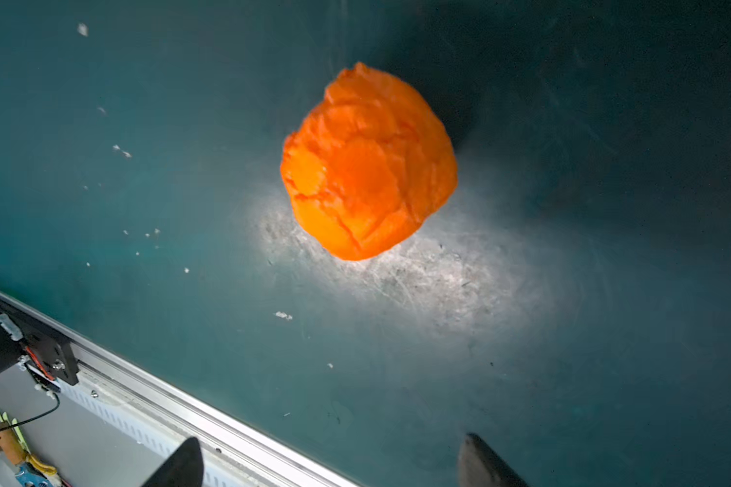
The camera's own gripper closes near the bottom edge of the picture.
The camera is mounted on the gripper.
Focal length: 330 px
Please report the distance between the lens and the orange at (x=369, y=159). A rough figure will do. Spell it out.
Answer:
four inches
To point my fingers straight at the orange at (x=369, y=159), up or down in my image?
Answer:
up
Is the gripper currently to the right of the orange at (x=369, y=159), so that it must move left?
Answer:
no
